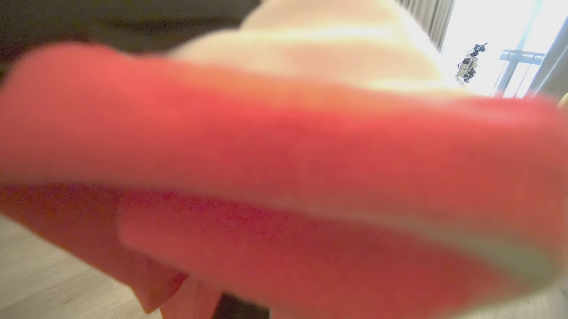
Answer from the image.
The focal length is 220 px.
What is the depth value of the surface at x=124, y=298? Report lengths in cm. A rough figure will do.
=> 61 cm
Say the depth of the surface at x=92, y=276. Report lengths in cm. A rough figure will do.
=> 66 cm
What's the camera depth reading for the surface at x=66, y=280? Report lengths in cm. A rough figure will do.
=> 64 cm
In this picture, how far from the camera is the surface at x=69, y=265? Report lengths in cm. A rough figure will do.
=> 67 cm
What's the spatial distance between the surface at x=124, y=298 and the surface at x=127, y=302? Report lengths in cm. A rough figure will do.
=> 2 cm
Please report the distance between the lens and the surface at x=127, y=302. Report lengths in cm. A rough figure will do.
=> 60 cm
